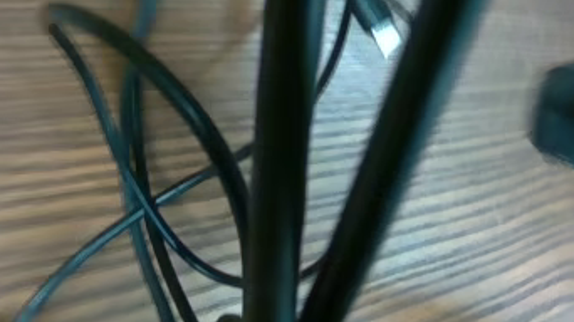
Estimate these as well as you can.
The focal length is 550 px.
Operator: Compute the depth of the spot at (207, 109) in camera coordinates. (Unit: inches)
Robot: 7.3 inches.
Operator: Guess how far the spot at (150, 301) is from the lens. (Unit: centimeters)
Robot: 18.6 centimeters.
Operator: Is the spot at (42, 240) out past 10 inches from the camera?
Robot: No.
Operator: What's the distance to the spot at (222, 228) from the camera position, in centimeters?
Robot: 19.7 centimeters.
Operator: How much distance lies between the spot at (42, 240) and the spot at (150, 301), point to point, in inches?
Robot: 1.7 inches.
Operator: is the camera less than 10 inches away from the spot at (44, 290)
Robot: Yes.
